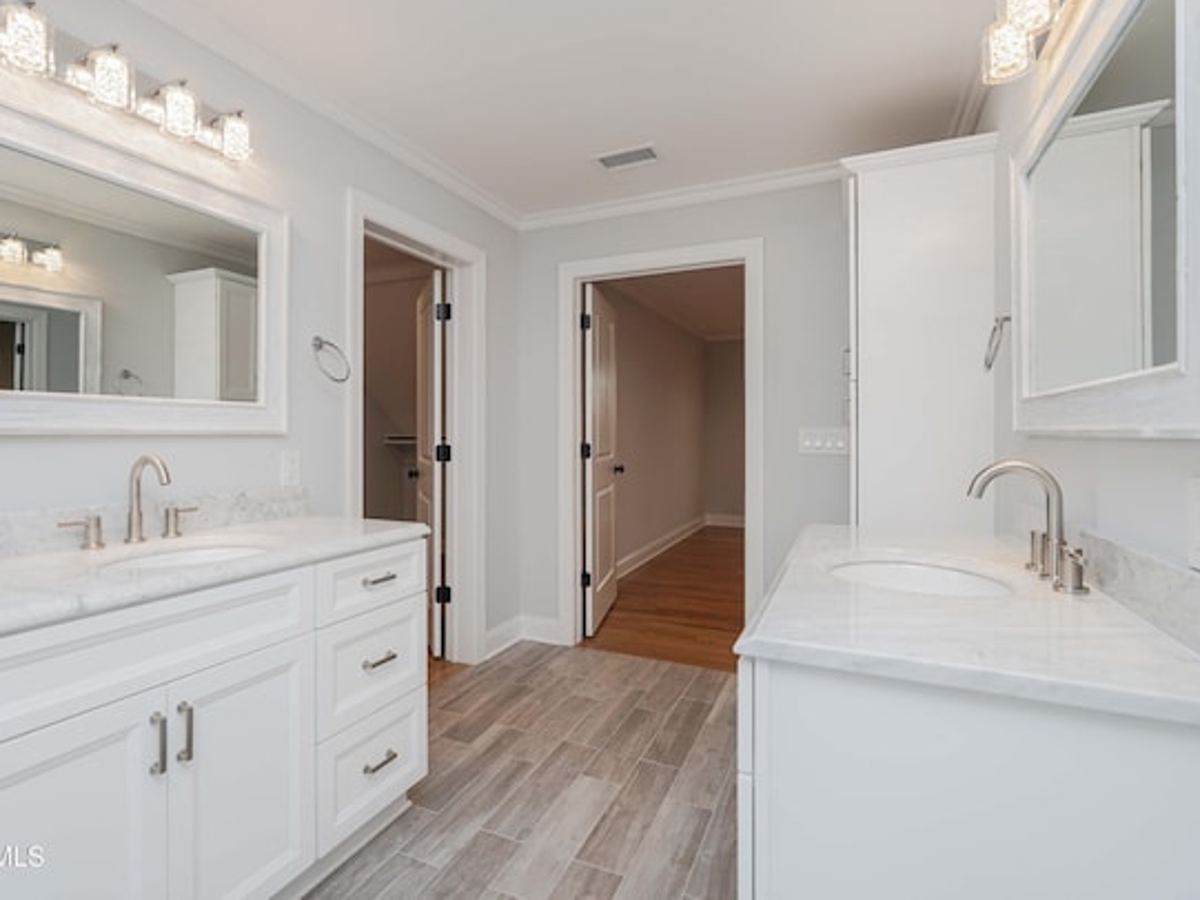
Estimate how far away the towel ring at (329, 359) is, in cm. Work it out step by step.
Edges: (321, 335), (340, 384)
Actual size ≈ 18.7 cm
Size in the image = √((340 − 321)² + (384 − 335)²) = 53 px
Focal length ≈ 630 px
Distance = focal length × actual size ÷ size in the image = 630 × 18.7 ÷ 53 = 222.3 cm
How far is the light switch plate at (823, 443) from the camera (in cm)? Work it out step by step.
Edges: (798, 441), (848, 441)
Actual size ≈ 22.7 cm
Size in the image = 848 − 798 = 50 px
Distance = focal length × actual size ÷ size in the image = 630 × 22.7 ÷ 50 = 286.0 cm
